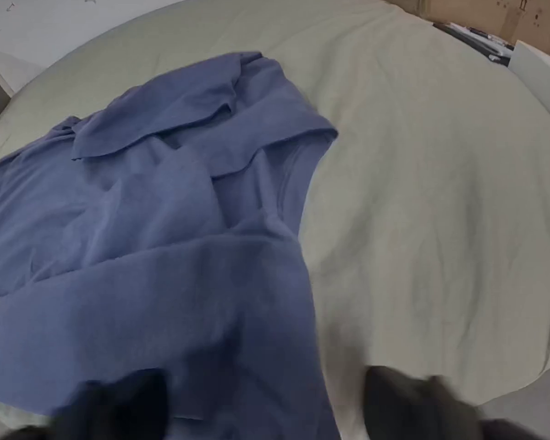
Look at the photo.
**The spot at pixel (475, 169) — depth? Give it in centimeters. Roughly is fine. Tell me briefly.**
17cm or so.

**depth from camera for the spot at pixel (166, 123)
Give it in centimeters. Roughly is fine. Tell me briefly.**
The spot at pixel (166, 123) sits about 27cm away.

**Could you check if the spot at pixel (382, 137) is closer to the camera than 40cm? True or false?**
True.

